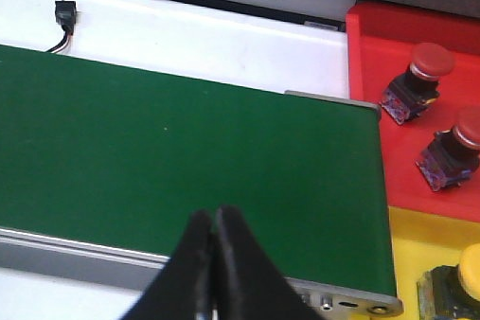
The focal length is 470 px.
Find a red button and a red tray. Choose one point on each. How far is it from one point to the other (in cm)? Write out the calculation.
Red button: pixel (433, 58), depth: about 40.6 cm
Red tray: pixel (383, 31), depth: about 52.2 cm
Difference in the image plane: about 4.4 cm
Depth difference = 52.2 - 40.6 = 11.6 cm
Total distance = sqrt(difference in the image plane^2 + depth difference^2) = sqrt(4.4^2 + 11.6^2) = 12.4 cm
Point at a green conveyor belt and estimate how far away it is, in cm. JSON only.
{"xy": [35, 142], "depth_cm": 32.5}
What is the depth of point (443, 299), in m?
0.319
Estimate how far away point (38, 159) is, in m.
0.317
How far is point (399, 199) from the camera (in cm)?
37.2
